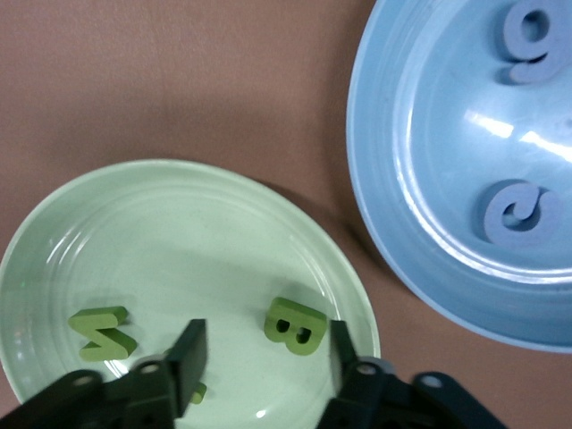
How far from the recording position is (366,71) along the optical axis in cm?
13.4

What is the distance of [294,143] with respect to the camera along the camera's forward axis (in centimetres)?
16.8

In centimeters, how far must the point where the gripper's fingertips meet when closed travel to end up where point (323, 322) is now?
3.2

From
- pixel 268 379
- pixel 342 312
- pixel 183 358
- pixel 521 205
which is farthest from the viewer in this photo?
pixel 268 379

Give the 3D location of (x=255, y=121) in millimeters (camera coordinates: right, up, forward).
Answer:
(-16, 47, 167)

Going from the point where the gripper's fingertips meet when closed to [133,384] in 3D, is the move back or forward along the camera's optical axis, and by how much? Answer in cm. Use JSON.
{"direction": "back", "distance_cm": 5.8}

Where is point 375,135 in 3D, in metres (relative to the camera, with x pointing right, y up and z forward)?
(0.036, 0.035, 0.144)

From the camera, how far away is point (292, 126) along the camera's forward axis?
166 millimetres

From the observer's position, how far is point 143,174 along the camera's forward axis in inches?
6.17

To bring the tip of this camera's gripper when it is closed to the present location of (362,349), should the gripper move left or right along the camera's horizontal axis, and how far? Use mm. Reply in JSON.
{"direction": "right", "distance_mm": 46}

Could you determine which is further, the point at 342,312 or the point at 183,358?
the point at 342,312

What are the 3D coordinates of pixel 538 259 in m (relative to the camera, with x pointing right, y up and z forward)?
(0.116, -0.019, 0.160)

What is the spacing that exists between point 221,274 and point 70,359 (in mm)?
108

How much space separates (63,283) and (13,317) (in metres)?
0.028

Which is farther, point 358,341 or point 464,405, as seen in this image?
point 358,341

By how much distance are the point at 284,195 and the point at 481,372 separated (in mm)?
143

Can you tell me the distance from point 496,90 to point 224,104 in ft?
0.399

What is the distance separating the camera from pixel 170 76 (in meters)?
0.166

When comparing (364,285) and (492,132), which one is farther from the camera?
(364,285)

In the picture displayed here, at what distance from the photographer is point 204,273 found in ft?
0.605

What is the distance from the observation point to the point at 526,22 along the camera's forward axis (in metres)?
0.138

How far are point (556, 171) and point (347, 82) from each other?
10.1cm

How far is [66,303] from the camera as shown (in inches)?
7.69

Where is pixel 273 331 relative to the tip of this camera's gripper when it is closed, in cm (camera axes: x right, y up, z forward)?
(0.3, 0.4, 1.5)

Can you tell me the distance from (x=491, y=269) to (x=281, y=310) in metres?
0.103

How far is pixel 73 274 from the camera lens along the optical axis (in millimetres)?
191

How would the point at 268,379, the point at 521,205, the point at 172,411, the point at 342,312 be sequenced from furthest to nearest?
the point at 268,379
the point at 342,312
the point at 521,205
the point at 172,411
